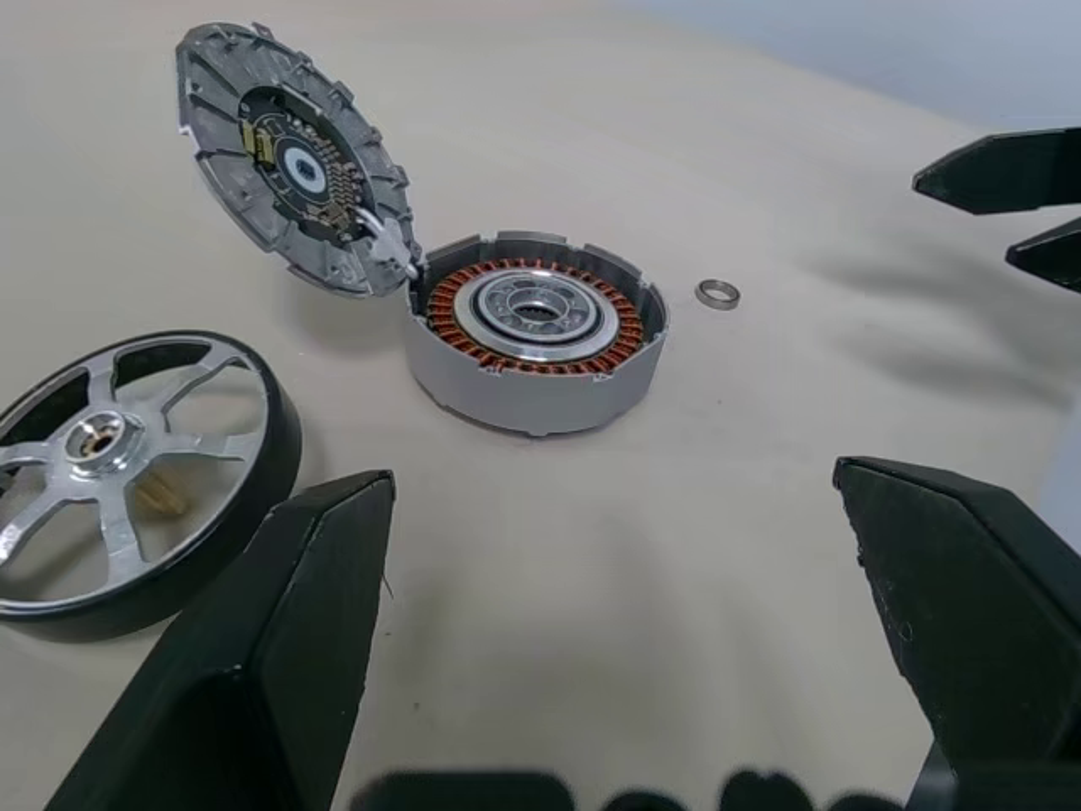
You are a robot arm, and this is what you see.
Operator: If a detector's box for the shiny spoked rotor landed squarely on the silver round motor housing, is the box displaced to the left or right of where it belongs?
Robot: Right
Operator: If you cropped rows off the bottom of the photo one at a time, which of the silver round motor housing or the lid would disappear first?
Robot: The silver round motor housing
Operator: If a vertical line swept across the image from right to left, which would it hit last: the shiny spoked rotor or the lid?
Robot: The shiny spoked rotor
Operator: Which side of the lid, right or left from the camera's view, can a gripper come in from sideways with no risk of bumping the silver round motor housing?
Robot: Left
